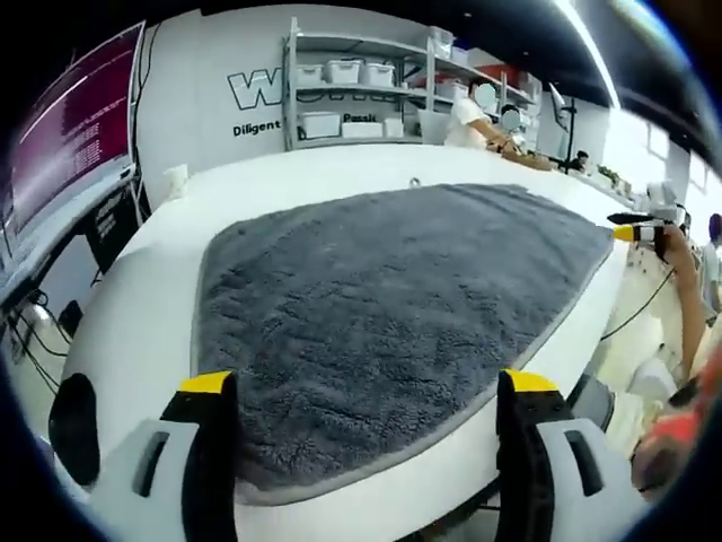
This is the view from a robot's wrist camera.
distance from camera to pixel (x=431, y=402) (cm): 11.2
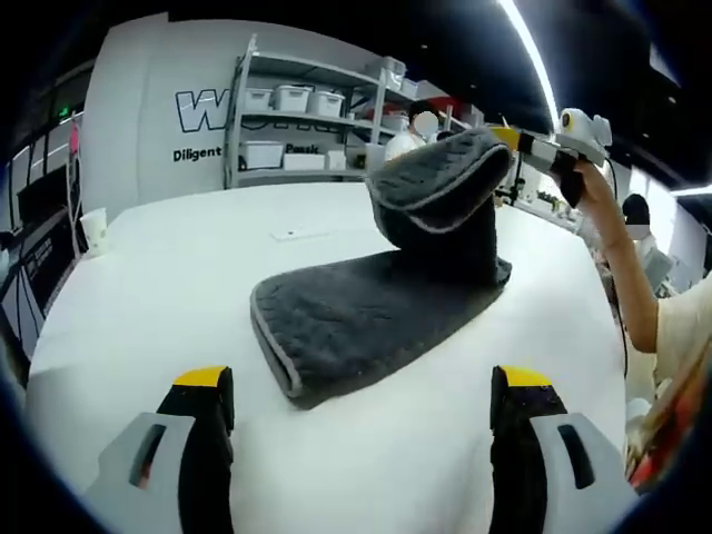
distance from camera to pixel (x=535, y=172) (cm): 435.9
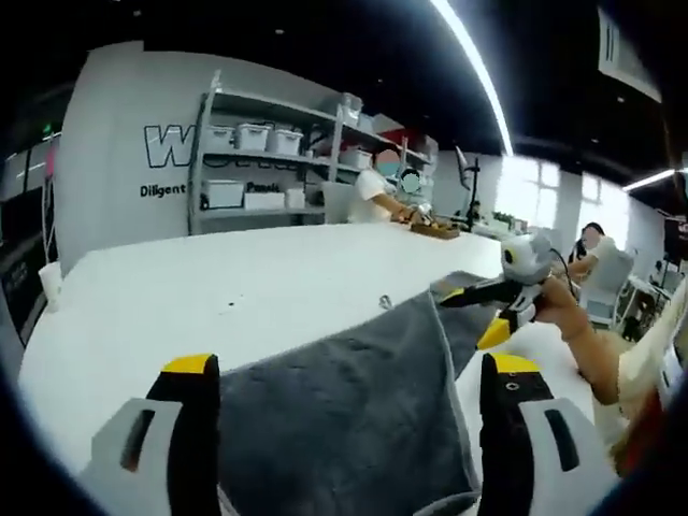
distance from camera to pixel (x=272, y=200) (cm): 236.7
